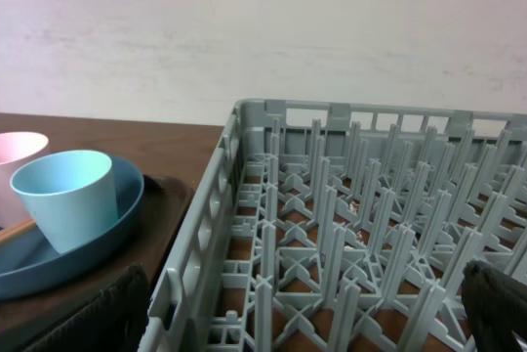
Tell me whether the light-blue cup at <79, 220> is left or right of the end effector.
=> Left.
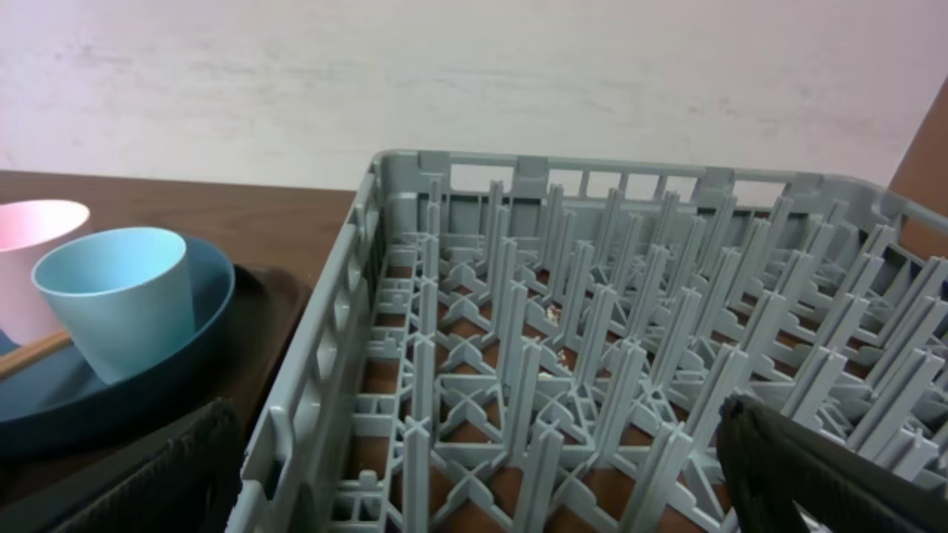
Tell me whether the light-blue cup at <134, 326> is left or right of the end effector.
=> Left.
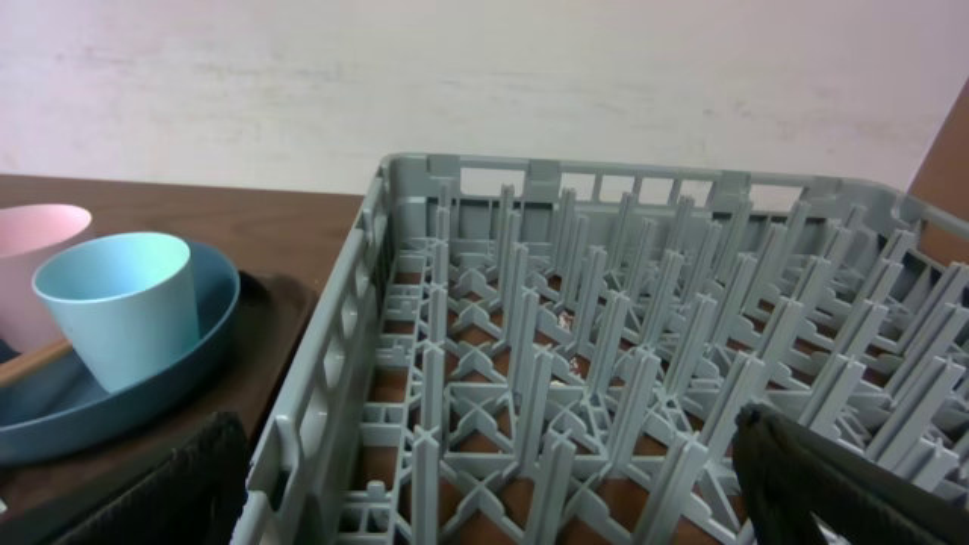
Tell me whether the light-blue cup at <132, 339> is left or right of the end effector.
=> Left.
